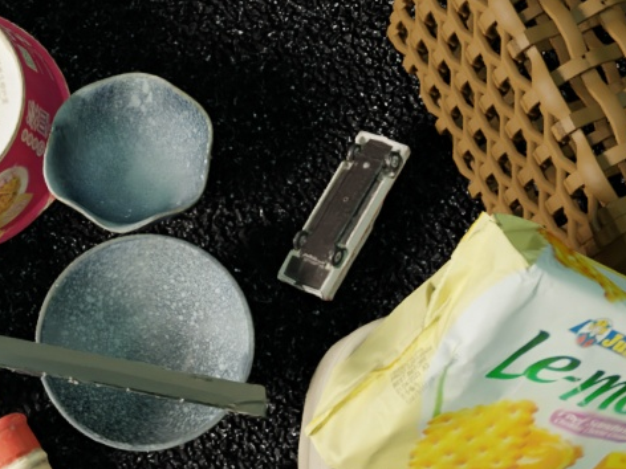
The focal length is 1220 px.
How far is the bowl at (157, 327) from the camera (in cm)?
78.1
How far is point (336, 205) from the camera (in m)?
0.771
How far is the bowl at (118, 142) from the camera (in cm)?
79.7
